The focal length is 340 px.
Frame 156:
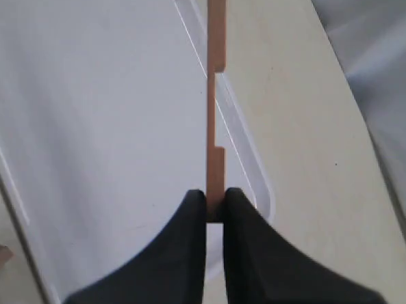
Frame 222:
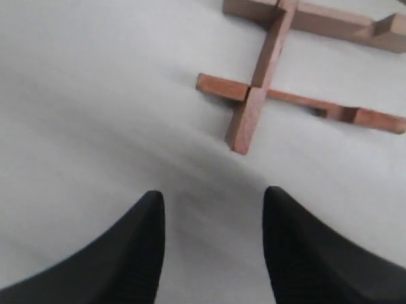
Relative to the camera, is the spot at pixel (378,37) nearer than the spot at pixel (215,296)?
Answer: Yep.
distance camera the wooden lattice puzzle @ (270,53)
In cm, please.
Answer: 12.0 cm.
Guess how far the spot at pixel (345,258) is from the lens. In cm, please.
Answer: 7.2 cm.
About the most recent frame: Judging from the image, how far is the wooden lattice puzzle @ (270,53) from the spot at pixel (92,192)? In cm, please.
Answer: 9.4 cm.
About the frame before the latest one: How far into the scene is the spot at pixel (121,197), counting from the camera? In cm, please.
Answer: 23.3 cm.
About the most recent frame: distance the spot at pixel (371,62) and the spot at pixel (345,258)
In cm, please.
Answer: 9.7 cm.
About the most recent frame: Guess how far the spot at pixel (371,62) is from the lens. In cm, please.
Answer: 13.8 cm.
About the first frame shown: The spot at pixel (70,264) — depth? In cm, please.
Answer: 20.2 cm.
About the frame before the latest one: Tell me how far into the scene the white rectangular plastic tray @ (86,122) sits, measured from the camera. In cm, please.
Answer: 22.9 cm.
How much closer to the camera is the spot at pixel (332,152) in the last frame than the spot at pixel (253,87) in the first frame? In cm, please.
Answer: 21.5 cm.
